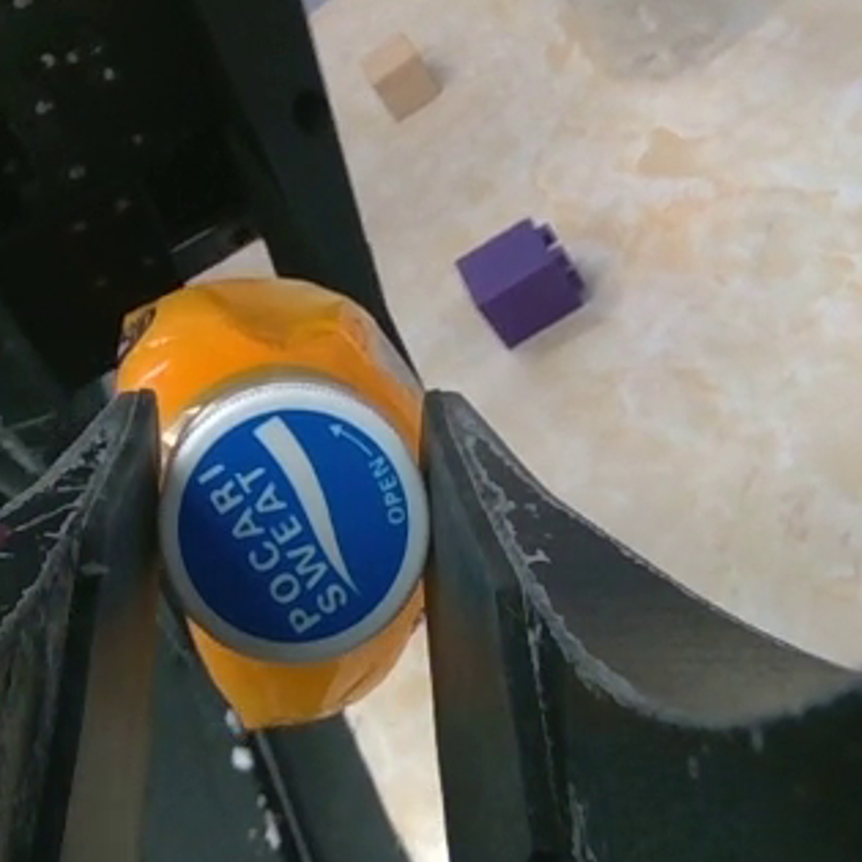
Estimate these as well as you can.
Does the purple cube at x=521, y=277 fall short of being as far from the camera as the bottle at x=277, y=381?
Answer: No
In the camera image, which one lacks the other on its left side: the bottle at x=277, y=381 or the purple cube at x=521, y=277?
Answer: The bottle
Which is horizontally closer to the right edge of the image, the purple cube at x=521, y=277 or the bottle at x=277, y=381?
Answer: The purple cube
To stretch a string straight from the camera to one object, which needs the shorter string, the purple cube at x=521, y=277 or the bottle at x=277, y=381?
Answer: The bottle
